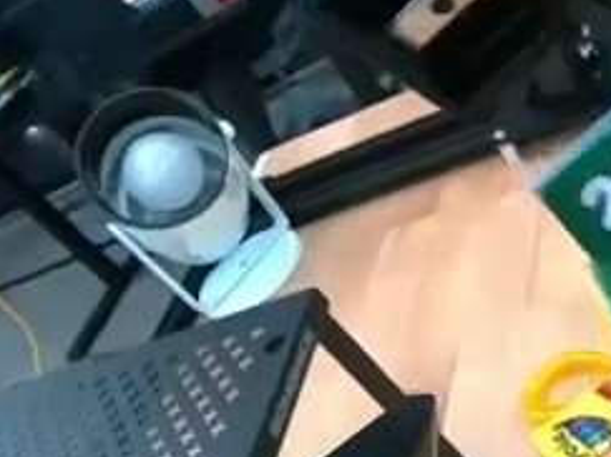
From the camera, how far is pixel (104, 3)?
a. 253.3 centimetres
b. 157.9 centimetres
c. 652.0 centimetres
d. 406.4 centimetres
a
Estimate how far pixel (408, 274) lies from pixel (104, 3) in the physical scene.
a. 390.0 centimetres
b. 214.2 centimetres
b
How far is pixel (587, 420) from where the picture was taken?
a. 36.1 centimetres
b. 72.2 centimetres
a
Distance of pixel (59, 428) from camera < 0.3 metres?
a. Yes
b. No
b
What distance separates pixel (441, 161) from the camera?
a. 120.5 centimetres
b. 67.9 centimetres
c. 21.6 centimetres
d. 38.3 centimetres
b
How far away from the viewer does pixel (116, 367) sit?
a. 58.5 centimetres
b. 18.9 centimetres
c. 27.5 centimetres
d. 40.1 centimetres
d
